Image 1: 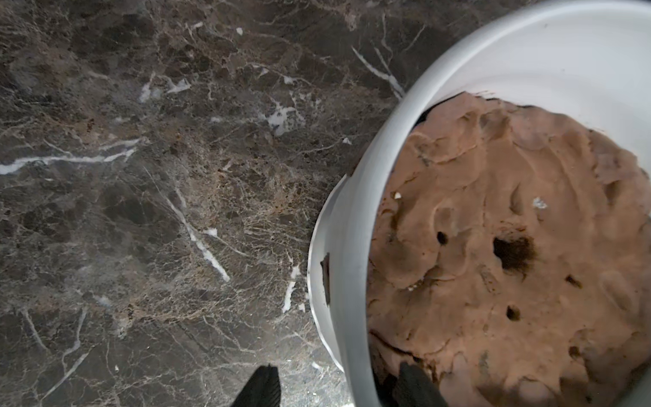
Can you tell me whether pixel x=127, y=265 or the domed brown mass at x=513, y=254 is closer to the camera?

the domed brown mass at x=513, y=254

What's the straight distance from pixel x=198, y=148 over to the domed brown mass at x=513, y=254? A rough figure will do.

10 inches

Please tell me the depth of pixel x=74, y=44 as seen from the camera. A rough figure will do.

10 inches

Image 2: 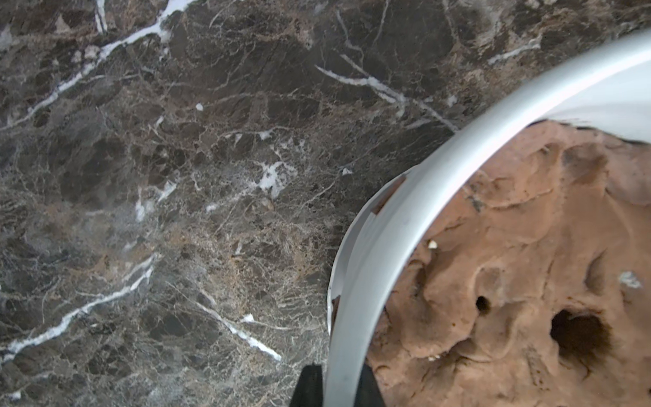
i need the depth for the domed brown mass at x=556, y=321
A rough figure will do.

4 inches

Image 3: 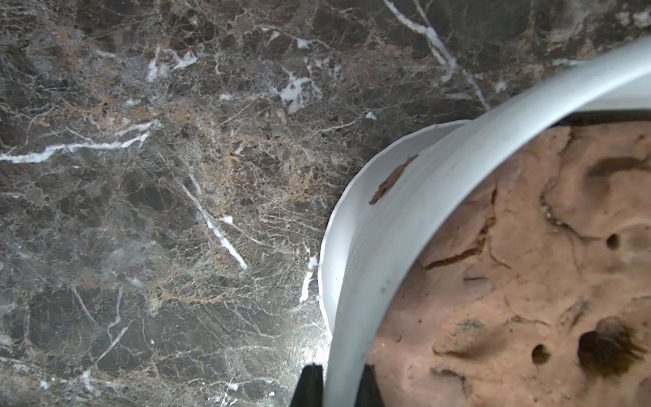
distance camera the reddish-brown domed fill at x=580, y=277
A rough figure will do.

4 inches

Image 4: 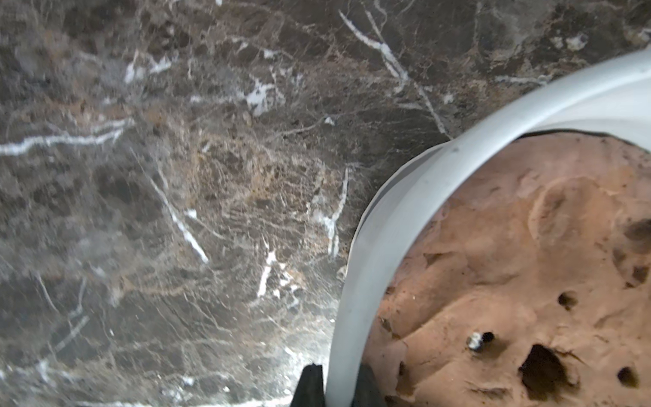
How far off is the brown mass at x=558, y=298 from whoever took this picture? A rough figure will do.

4 inches

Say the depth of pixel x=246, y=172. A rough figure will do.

10 inches

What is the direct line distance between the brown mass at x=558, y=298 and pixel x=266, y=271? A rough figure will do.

8 inches

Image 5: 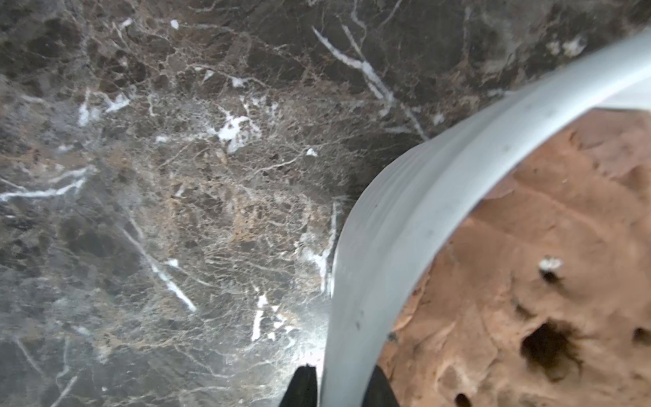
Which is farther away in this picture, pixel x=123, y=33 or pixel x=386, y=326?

pixel x=123, y=33

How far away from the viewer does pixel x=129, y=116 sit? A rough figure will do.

9 inches

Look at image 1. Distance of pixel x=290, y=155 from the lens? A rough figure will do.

11 inches

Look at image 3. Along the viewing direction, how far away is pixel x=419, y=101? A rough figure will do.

9 inches

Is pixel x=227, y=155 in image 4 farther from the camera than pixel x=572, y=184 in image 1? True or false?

true

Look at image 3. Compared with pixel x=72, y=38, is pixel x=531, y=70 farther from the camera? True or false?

false

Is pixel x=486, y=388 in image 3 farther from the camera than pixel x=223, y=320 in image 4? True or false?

false

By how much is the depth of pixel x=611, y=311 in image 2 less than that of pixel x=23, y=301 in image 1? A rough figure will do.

6 inches

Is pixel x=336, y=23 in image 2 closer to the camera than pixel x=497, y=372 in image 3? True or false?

false

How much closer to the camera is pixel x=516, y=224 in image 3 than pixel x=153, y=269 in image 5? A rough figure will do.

6 inches

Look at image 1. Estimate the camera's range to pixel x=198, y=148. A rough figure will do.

10 inches

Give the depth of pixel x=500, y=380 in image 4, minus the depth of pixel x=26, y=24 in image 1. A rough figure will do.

-6 inches

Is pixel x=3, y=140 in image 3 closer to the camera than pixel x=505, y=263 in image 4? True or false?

false

